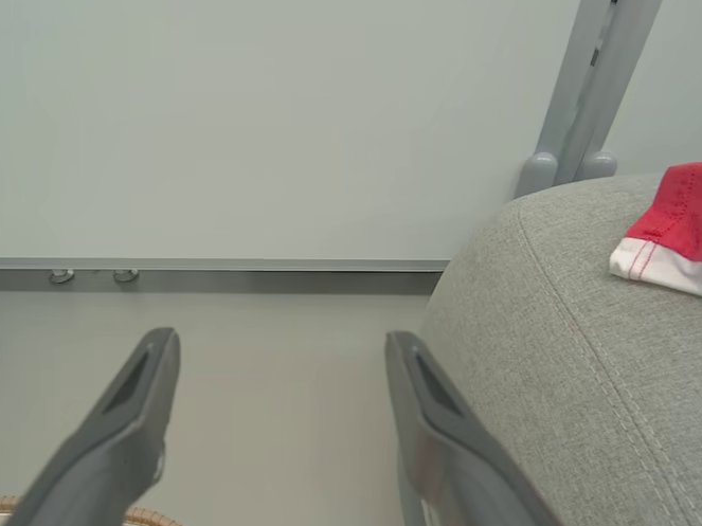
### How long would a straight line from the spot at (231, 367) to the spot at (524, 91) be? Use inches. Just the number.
18

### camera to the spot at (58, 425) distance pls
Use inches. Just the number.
22

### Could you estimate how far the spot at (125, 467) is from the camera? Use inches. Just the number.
3

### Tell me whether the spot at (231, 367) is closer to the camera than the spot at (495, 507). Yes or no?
No.

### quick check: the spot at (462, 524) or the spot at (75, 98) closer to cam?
spot at (462, 524)

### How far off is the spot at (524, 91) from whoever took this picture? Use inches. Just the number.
24

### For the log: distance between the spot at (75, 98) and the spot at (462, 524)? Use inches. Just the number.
25

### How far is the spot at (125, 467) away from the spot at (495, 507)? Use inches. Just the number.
2

